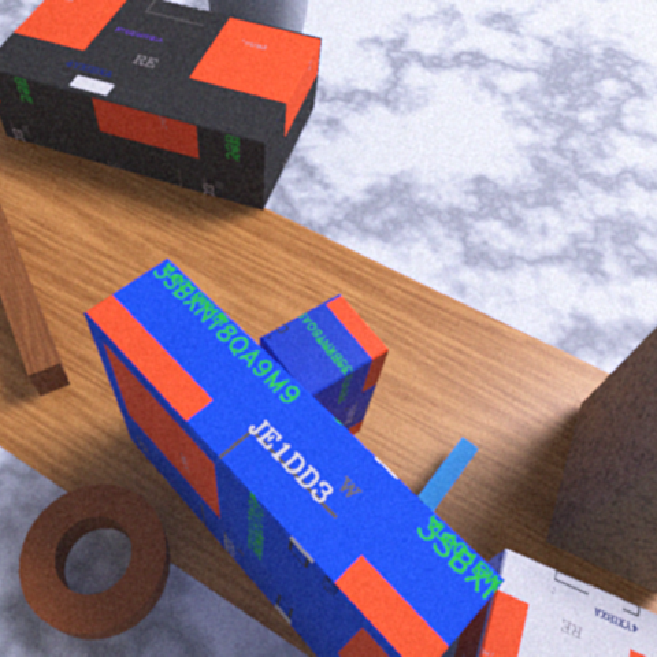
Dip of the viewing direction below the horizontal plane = 57°
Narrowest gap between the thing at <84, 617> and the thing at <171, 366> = 1.5 cm
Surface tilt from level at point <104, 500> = 0°
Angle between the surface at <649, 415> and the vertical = 0°
